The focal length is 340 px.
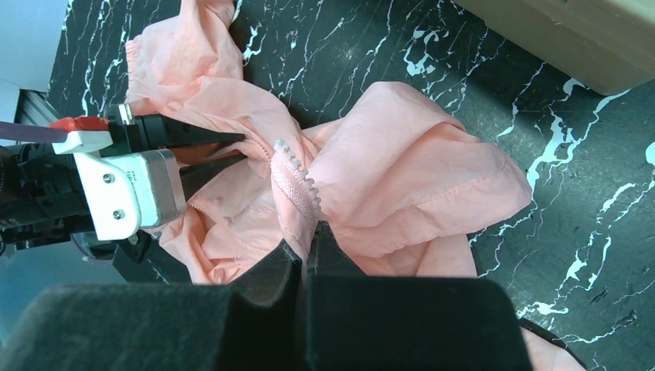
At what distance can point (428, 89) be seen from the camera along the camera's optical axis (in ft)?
0.962

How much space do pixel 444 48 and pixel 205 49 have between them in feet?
0.791

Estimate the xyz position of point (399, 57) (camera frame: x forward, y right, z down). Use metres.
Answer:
(0.303, 0.065, -0.119)

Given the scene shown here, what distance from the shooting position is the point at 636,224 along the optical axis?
23.5 cm

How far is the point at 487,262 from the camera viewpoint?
28.0 centimetres

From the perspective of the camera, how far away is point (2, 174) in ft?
0.598

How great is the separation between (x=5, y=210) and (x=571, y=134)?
1.249ft

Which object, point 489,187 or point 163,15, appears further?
point 163,15

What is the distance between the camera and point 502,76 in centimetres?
26.7

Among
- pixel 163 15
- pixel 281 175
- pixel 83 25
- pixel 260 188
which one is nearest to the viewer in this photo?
pixel 281 175

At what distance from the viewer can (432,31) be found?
0.948ft

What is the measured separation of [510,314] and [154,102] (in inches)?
18.14

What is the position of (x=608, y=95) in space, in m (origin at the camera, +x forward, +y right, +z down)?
(0.237, 0.201, -0.067)

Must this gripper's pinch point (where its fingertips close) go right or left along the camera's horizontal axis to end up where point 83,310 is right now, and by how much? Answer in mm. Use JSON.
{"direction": "left", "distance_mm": 16}

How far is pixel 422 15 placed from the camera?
0.292 meters

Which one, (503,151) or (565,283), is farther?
(565,283)

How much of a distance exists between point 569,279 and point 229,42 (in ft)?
1.267

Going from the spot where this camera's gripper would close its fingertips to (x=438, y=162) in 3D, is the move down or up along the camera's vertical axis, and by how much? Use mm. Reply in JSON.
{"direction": "up", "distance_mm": 34}

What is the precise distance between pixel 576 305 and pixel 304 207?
0.832ft

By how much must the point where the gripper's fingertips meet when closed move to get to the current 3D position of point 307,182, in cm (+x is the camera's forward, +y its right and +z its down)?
(-3.0, 0.1, -2.0)

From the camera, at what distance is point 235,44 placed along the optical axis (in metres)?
0.387

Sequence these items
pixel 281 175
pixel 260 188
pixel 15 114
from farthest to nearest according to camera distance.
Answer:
pixel 15 114
pixel 260 188
pixel 281 175

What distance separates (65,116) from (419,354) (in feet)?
2.348

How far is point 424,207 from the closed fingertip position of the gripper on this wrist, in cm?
10.2

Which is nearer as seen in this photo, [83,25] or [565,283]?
[565,283]

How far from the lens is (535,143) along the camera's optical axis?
259mm

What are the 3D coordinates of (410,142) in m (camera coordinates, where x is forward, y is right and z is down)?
(0.200, 0.049, -0.028)
